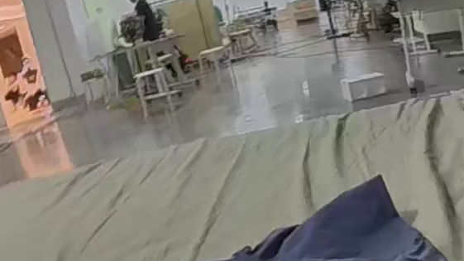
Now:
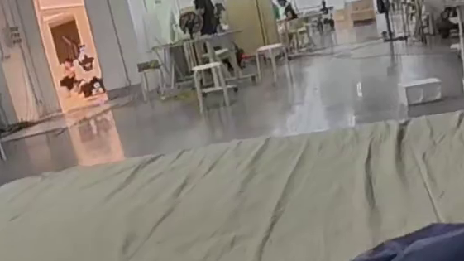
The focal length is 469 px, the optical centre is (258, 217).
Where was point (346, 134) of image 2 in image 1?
[285, 132]
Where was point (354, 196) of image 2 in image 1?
[291, 195]
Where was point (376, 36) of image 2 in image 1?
[319, 34]
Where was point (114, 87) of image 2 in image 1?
[59, 98]
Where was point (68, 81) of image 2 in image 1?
[12, 95]
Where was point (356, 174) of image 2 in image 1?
[294, 172]
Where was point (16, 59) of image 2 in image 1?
out of view
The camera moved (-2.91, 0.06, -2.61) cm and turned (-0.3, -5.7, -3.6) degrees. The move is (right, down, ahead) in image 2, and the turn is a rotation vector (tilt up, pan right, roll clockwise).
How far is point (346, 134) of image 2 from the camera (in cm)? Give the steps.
In image 1: (285, 132)
Lens distortion: small
Corrected for the turn = (285, 132) rotated by (0.3, 5.7, 3.6) degrees = (338, 132)
Disparity in x = 338 - 346 = -8 px, too small to triangulate
Estimated depth ~ 112.8 cm
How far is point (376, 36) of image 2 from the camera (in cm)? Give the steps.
In image 1: (319, 34)
Lens distortion: too large to triangulate
Estimated depth ~ 695.9 cm
